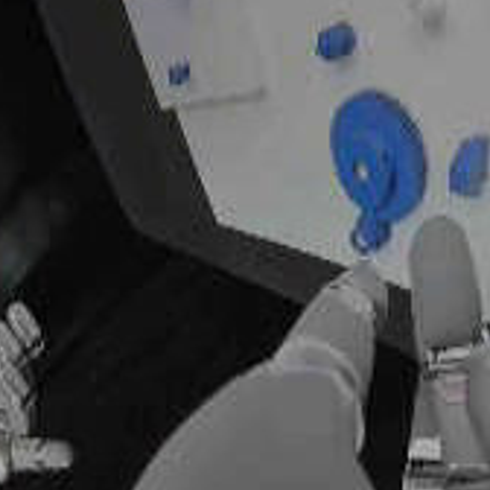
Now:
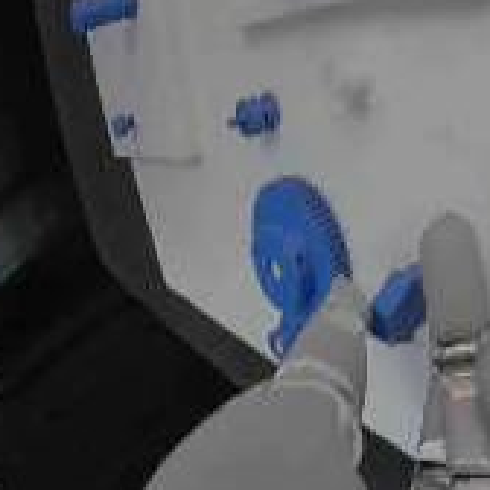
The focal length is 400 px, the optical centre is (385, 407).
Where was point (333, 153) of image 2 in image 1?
[410, 66]
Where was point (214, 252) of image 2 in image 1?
[279, 175]
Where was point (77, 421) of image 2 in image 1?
[118, 389]
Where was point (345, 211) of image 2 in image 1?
[422, 113]
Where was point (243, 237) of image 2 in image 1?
[321, 151]
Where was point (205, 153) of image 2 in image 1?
[269, 85]
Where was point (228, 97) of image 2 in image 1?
[297, 31]
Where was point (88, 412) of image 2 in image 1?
[128, 378]
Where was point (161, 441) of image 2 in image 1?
[206, 389]
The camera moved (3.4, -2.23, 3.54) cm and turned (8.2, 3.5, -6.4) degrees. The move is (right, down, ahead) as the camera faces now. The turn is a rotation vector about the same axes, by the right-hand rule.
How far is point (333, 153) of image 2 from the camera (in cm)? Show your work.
Match in image 1: (410, 66)
Lens distortion: too large to triangulate
Depth by eye: about 14.2 cm
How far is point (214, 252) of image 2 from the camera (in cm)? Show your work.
Match in image 1: (279, 175)
Lens distortion: too large to triangulate
Depth by eye: about 24.9 cm
